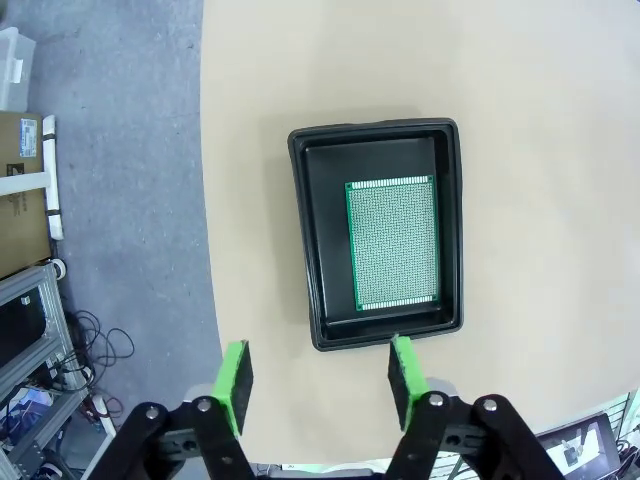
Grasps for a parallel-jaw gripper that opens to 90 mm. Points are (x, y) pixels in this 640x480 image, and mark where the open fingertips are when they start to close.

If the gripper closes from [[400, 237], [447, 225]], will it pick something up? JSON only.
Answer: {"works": false, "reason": "too_narrow"}

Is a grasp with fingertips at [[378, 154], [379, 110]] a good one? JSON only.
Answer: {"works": true}

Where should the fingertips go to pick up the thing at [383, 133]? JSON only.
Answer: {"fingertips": [[291, 246], [330, 241]]}

